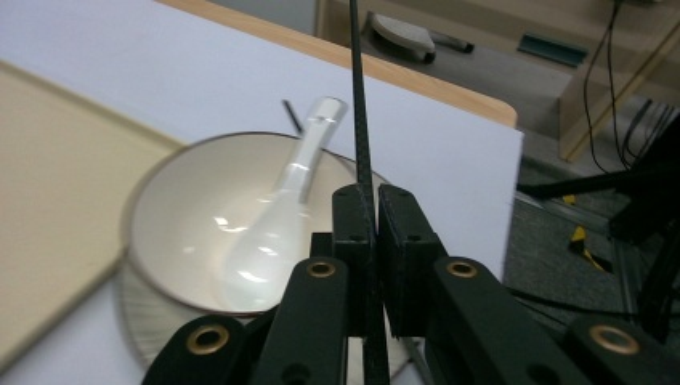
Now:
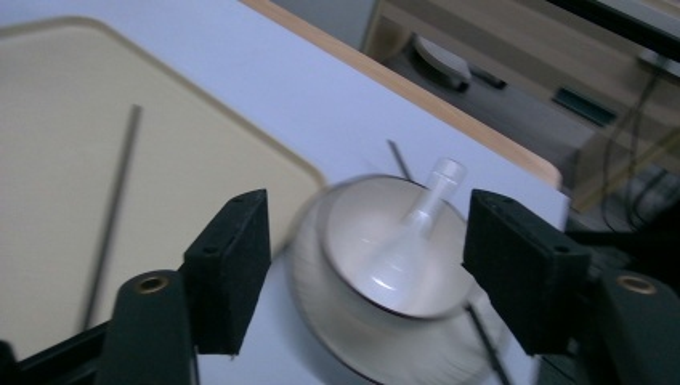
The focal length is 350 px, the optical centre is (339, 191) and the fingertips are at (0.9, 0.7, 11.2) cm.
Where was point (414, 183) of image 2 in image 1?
[284, 136]
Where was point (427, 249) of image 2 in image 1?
[305, 215]
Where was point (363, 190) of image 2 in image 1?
[203, 155]
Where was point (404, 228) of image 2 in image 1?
[274, 195]
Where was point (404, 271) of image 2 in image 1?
[279, 253]
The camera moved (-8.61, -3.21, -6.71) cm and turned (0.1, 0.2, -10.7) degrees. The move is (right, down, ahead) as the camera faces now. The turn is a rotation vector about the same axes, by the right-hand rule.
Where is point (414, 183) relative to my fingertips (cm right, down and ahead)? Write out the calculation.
Match in image 1: (284, 136)
Lens distortion: small
Corrected for the turn = (284, 136) rotated by (-0.1, -0.2, 10.7) degrees = (294, 127)
Shift in x = 294 - 414 = -120 px
Pixels from centre = 294 - 339 = -45 px
Depth = (focal length * move right - pixels from centre * move ahead) / shift = (350 * (-8.61) - (-45) * (-6.71)) / (-120) = (-3013.5 - 301.95) / (-120) = -3315.45 / (-120) = 27.6 cm
Right of the camera = (x - centre x) * depth / focal length = (414 - 339) * 27.6 / 350 = 5.9 cm
Down from the camera = (y - centre y) * depth / focal length = (183 - 191) * 27.6 / 350 = -0.6 cm
From the fingertips = (right, down, depth) - fingertips = (5.9, -0.6, 27.6) - (0.9, 0.7, 11.2) = (5.0, -1.3, 16.4) cm
Between the fingers? no
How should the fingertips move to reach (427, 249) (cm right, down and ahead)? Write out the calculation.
Match in image 1: (305, 215)
Lens distortion: small
Corrected for the turn = (305, 215) rotated by (-0.1, -0.2, 10.7) degrees = (300, 209)
Shift in x = 300 - 427 = -127 px
Pixels from centre = 300 - 339 = -39 px
Depth = (focal length * move right - pixels from centre * move ahead) / shift = (350 * (-8.61) - (-39) * (-6.71)) / (-127) = (-3013.5 - 261.69) / (-127) = -3275.19 / (-127) = 25.8 cm
Right of the camera = (x - centre x) * depth / focal length = (427 - 339) * 25.8 / 350 = 6.5 cm
Down from the camera = (y - centre y) * depth / focal length = (249 - 191) * 25.8 / 350 = 4.3 cm
From the fingertips = (right, down, depth) - fingertips = (6.5, 4.3, 25.8) - (0.9, 0.7, 11.2) = (5.6, 3.6, 14.6) cm
Between the fingers? no
